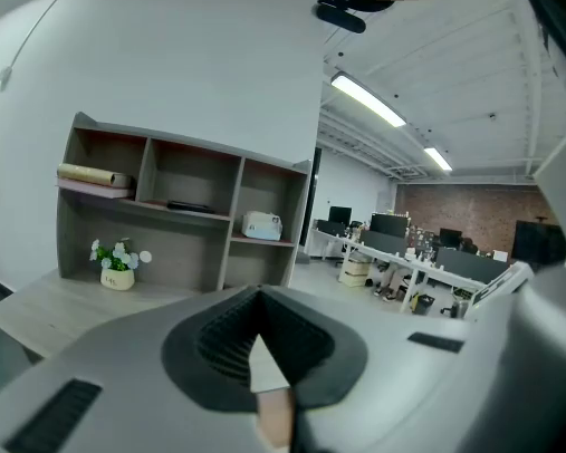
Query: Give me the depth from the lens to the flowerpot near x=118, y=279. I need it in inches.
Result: about 15.7in
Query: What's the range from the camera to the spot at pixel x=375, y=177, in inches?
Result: about 170.1in
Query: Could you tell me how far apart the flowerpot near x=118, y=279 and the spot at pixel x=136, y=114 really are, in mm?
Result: about 590mm
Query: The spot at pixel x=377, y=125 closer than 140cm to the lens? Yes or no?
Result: no
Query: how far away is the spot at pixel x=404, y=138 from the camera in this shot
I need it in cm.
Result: about 269.5cm
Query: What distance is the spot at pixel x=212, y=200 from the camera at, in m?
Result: about 0.568m
